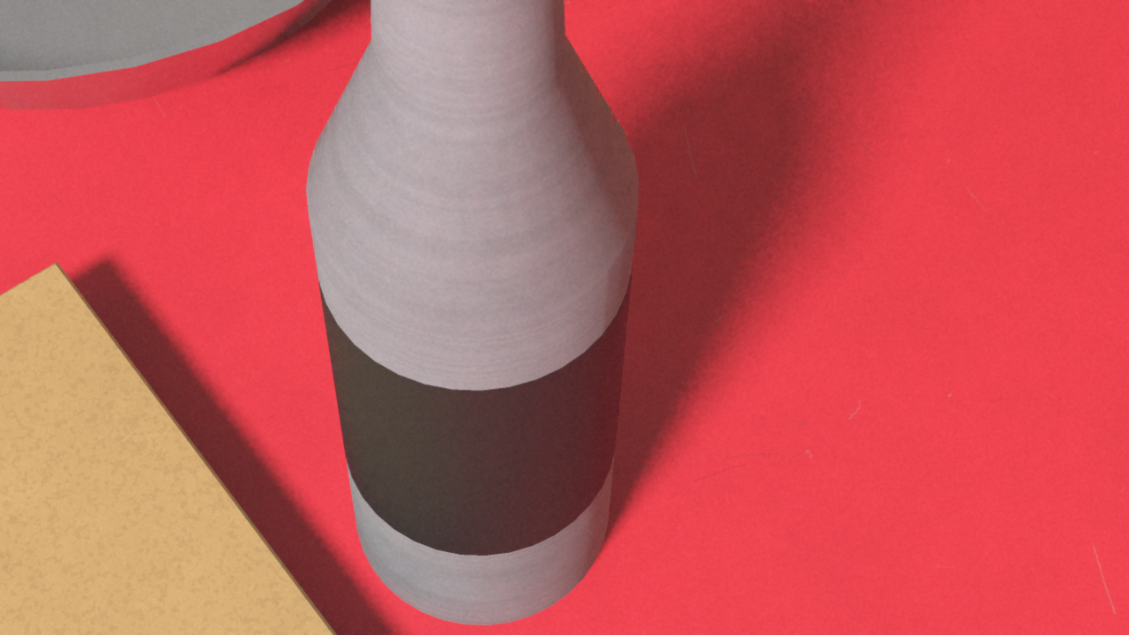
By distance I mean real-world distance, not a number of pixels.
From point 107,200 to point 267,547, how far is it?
11.9 cm

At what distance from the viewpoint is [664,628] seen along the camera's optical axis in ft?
1.602

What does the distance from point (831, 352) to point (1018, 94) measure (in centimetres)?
9.6

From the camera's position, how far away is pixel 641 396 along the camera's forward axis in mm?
518

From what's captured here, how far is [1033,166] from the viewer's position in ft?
1.820

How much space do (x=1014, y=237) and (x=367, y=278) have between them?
0.757 ft

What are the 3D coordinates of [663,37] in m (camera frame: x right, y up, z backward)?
(0.027, 0.076, -0.573)

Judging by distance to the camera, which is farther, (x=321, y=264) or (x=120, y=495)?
(x=120, y=495)

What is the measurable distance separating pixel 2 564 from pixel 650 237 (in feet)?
0.589

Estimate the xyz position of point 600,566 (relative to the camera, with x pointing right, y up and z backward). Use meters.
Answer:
(0.008, -0.058, -0.495)

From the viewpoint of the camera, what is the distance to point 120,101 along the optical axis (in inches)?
21.94

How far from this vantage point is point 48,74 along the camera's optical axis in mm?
507

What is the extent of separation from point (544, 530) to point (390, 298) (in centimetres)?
9.9

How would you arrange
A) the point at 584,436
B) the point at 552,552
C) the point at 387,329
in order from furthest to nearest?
the point at 552,552
the point at 584,436
the point at 387,329

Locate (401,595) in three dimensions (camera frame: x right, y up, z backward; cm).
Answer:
(-3.7, -6.4, -48.8)

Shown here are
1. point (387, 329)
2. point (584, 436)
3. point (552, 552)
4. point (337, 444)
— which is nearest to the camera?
point (387, 329)

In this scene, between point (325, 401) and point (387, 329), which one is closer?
point (387, 329)

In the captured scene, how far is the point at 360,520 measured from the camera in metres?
0.479

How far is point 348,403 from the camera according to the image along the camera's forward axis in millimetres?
421

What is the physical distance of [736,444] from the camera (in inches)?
20.16

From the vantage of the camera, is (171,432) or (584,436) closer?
(584,436)

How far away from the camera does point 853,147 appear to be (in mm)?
556

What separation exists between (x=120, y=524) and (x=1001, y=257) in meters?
0.229
